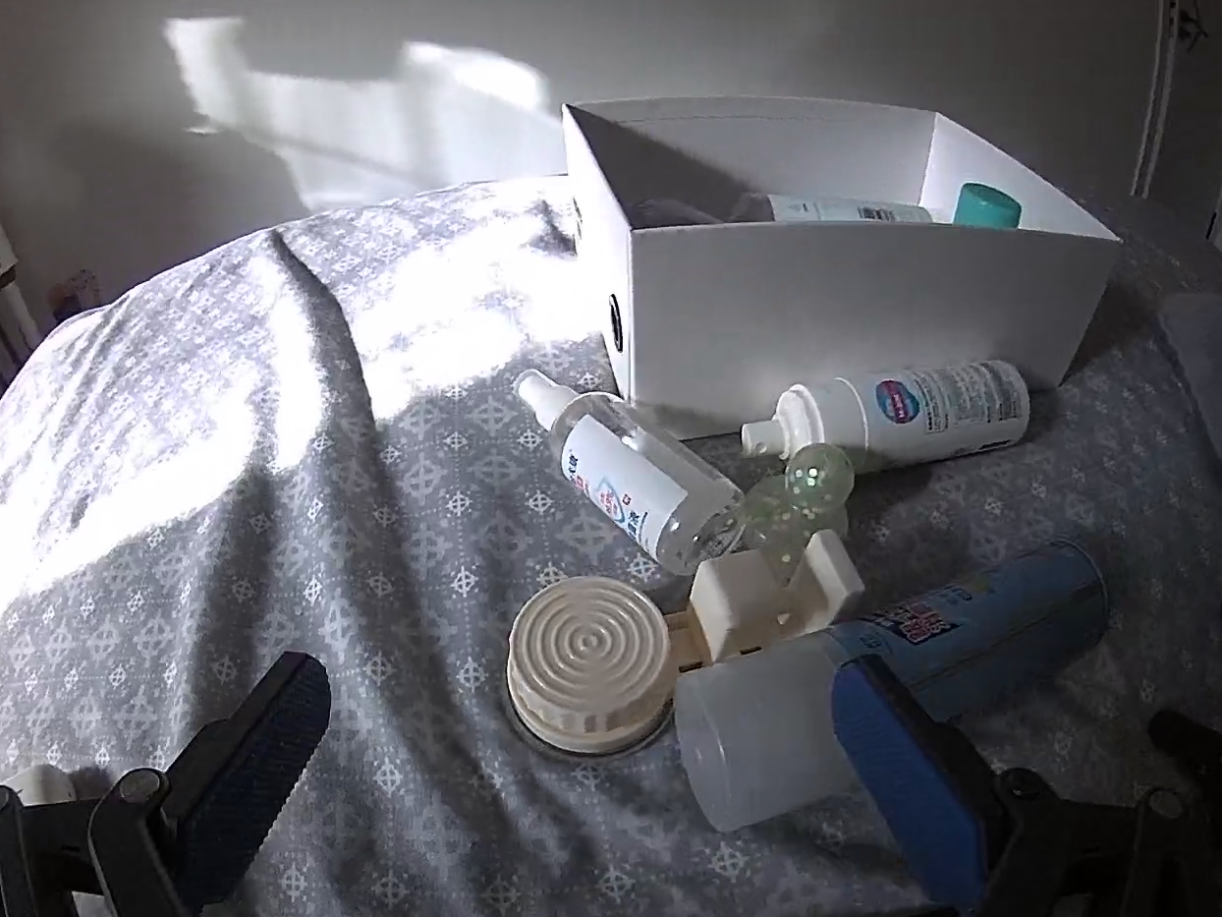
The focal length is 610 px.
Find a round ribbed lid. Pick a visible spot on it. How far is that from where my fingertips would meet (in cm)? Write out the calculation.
Where the fingertips would meet: pixel (580, 661), depth ≈ 13.1 cm
Round ribbed lid: pixel (588, 665), depth ≈ 18.3 cm
Forward = object depth - fingertip depth = 18.3 - 13.1 = 5.2 cm
Right of the fingertips ≈ 0.3 cm
Down from the fingertips ≈ 1.5 cm
Total distance = √(forward² + right² + down²) = √(5.2² + 0.3² + 1.5²) = 5.4 cm
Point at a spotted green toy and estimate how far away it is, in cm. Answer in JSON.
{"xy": [805, 493], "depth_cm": 22.1}
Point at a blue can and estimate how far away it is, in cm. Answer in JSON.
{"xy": [967, 626], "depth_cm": 16.0}
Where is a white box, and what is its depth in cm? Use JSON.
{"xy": [859, 302], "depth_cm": 23.1}
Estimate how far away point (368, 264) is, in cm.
39.4
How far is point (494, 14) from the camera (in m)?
0.61
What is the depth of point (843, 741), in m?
0.10
